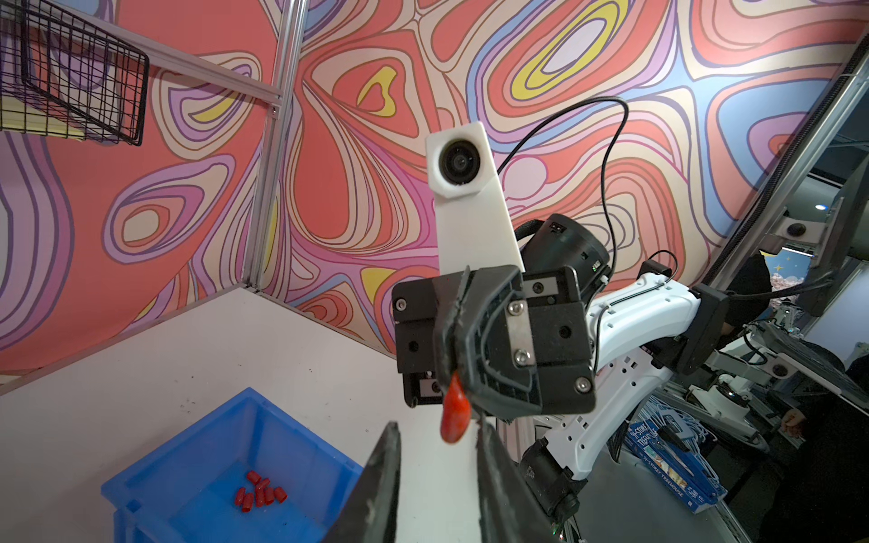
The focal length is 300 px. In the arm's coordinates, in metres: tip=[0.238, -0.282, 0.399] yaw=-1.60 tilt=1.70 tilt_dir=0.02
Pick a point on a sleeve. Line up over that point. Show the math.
Sleeve: pixel (455, 413)
Going straight down, the gripper lands at: (436, 438)
Offset right in the picture: about 0.001 m
Offset up in the picture: about -0.003 m
Picture right, in the arm's axes = (cos(yaw), sin(yaw)) = (cos(-1.60), sin(-1.60)) = (-0.029, -1.000)
Picture up, in the arm's axes = (-sin(yaw), cos(yaw)) = (1.000, -0.029)
Move = offset right * picture right + offset up * picture up = 0.001 * (-0.029, -1.000) + (-0.003) * (1.000, -0.029) = (-0.003, -0.001) m
New position = tip + move = (0.238, -0.282) + (-0.003, -0.001) = (0.235, -0.283) m
Length of the move = sqrt((-0.003)^2 + (-0.001)^2) = 0.003 m
Already lined up (within 0.02 m)? 0.003 < 0.02, so yes
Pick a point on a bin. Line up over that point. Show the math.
Bin: pixel (211, 423)
Going straight down, the gripper lands at: (436, 438)
Offset right in the picture: about -0.181 m
Offset up in the picture: about 0.211 m
Picture right, in the arm's axes = (cos(yaw), sin(yaw)) = (cos(-1.60), sin(-1.60)) = (-0.029, -1.000)
Picture up, in the arm's axes = (-sin(yaw), cos(yaw)) = (1.000, -0.029)
Move = offset right * picture right + offset up * picture up = -0.181 * (-0.029, -1.000) + 0.211 * (1.000, -0.029) = (0.216, 0.175) m
New position = tip + move = (0.238, -0.282) + (0.216, 0.175) = (0.454, -0.107) m
Length of the move = sqrt(0.216^2 + 0.175^2) = 0.278 m
Already lined up (within 0.02 m)? 0.278 >= 0.02, so no
